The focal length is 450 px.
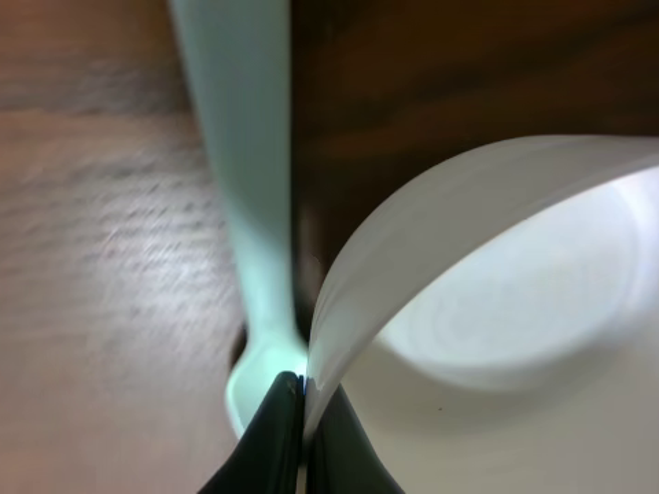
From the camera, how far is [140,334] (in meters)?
0.123

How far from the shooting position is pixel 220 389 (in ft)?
0.450

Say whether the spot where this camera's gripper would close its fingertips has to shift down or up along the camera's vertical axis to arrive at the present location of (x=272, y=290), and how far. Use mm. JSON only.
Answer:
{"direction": "up", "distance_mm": 23}

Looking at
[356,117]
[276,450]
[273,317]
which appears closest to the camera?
[276,450]

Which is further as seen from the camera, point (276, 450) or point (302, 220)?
point (302, 220)

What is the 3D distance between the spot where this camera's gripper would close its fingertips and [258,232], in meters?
0.043

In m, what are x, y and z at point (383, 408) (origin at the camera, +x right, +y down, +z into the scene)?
(0.015, 0.046, 0.129)

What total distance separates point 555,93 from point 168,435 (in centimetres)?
14.9

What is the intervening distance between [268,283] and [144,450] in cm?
8.2

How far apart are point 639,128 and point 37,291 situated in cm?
15.7

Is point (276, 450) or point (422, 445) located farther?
point (422, 445)

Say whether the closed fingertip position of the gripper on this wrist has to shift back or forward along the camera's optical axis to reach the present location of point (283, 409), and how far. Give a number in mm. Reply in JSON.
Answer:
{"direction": "back", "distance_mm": 19}

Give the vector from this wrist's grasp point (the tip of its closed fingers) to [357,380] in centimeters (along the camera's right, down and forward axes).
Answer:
(1.4, 0.3, 3.1)

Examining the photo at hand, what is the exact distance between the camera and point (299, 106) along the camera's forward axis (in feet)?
0.321

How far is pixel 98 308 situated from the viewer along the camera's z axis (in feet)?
0.383

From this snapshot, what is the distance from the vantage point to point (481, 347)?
0.130m

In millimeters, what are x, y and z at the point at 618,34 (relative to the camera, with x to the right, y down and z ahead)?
(63, -46, 100)

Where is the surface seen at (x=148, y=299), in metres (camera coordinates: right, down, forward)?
(-0.049, 0.014, 0.118)

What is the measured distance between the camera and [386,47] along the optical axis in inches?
3.71

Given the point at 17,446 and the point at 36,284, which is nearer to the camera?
the point at 36,284

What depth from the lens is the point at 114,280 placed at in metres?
0.113

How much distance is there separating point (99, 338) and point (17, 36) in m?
0.078

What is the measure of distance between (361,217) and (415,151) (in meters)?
0.020

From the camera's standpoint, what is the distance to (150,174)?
0.101m

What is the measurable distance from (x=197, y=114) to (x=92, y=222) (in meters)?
0.038

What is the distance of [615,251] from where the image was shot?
0.120m

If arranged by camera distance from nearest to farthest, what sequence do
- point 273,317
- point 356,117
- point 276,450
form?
point 276,450, point 356,117, point 273,317
